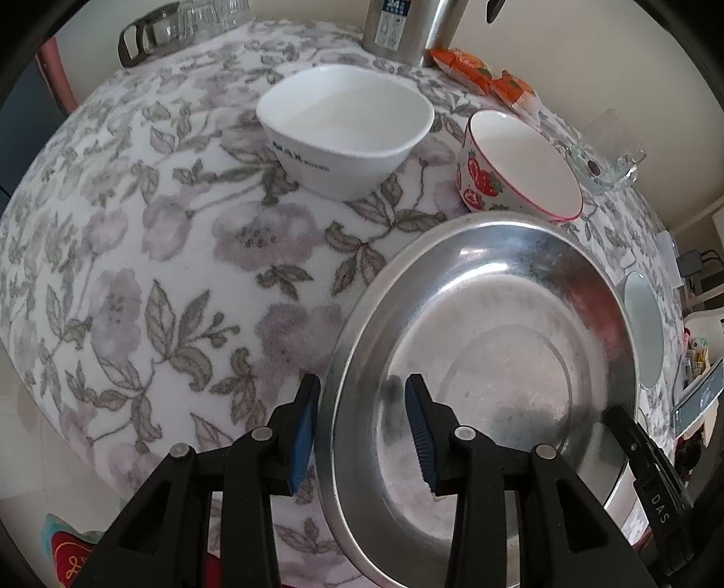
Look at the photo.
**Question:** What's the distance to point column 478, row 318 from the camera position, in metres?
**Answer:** Estimated at 0.150 m.

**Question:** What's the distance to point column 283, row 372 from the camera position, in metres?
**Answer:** Estimated at 0.158 m.

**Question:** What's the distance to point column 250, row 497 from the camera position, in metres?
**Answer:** Estimated at 0.051 m.

